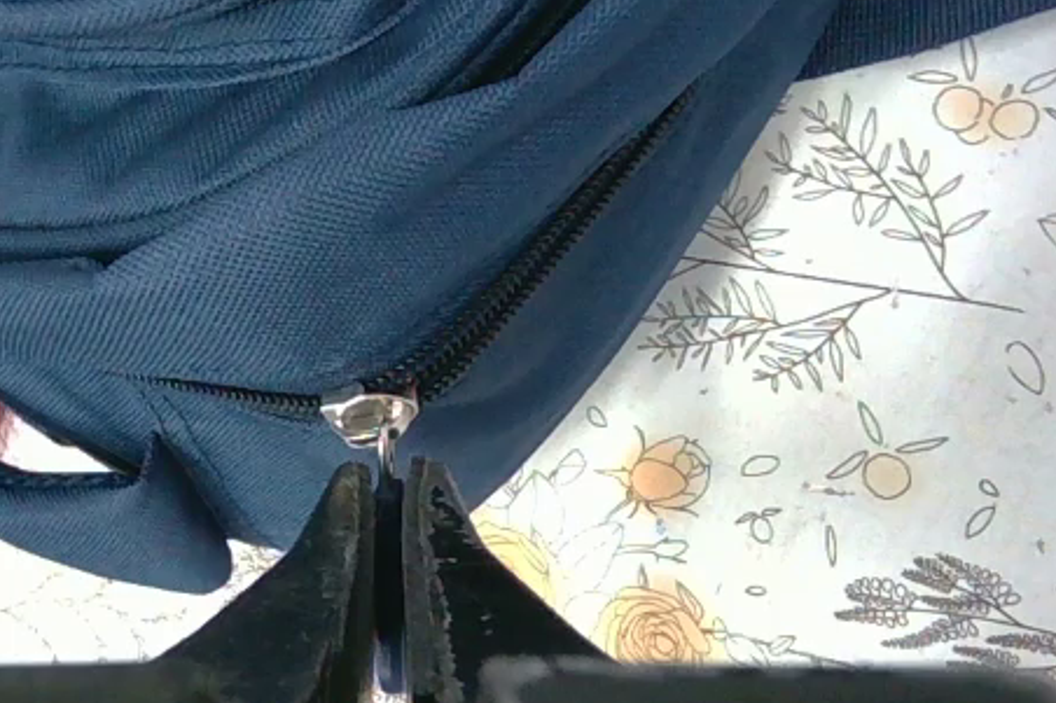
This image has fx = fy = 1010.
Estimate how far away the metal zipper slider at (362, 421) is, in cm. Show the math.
True span ≈ 1.3 cm
Endpoints: (320, 405), (401, 436)
Apparent span = √((401 − 320)² + (436 − 405)²) = 87 px
Depth = focal length × true span ÷ apparent span = 1010 × 1.3 ÷ 87 = 15.1 cm
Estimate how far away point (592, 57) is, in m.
0.13
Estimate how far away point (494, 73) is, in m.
0.13
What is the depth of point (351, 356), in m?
0.14
